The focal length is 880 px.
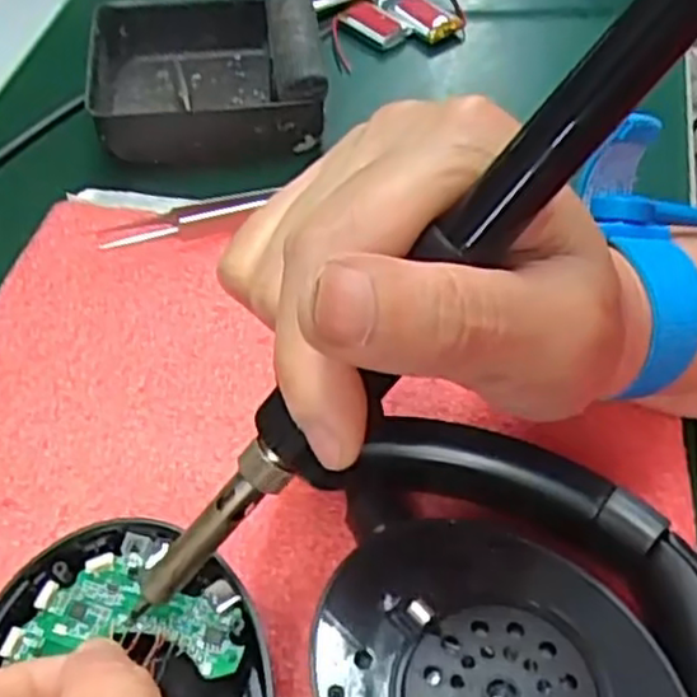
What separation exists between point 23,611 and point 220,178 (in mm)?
198

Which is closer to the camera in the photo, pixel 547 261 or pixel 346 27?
pixel 547 261

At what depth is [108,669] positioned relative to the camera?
7.03 inches

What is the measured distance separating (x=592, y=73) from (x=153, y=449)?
0.559ft

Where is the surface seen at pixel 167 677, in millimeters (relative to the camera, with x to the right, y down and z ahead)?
(-43, 77, 205)

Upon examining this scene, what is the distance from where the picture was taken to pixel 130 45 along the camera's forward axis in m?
0.386

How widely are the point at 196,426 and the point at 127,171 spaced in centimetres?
12.9

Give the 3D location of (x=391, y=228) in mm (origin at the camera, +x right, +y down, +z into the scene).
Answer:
(8, -22, 163)

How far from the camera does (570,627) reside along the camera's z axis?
0.660 feet

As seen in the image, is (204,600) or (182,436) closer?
(204,600)

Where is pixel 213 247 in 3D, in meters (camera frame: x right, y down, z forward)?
(-0.049, -0.036, 0.313)

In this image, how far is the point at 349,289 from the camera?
0.144 meters

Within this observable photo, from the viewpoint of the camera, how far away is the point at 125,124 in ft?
1.097

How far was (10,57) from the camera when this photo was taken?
0.402 m

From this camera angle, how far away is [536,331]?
6.24 inches

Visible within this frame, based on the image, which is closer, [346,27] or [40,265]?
[40,265]

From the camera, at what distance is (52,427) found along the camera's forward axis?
26.9cm

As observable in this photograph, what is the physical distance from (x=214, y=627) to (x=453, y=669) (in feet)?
0.193

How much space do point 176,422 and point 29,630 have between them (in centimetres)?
7.7

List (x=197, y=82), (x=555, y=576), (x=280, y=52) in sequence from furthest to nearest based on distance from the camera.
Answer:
(x=197, y=82), (x=280, y=52), (x=555, y=576)

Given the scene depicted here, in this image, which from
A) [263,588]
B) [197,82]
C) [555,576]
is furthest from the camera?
[197,82]

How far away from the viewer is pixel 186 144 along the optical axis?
1.135 ft

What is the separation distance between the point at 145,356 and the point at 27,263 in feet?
0.211
